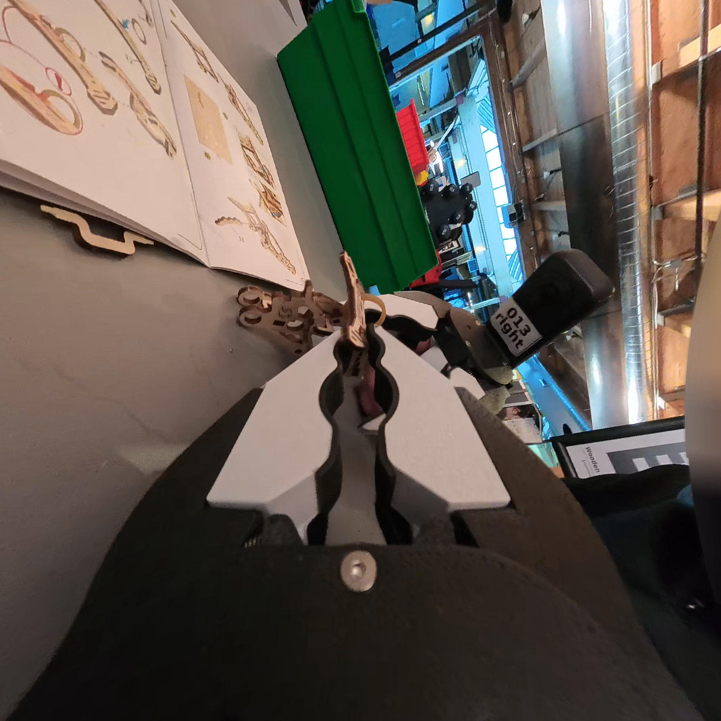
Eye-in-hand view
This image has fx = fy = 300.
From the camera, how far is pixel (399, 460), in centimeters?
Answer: 7.1 centimeters
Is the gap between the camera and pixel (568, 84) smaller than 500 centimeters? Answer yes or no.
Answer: yes
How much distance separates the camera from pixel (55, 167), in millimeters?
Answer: 84 millimeters
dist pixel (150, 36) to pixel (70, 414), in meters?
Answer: 0.183 meters
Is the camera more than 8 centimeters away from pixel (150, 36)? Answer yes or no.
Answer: yes
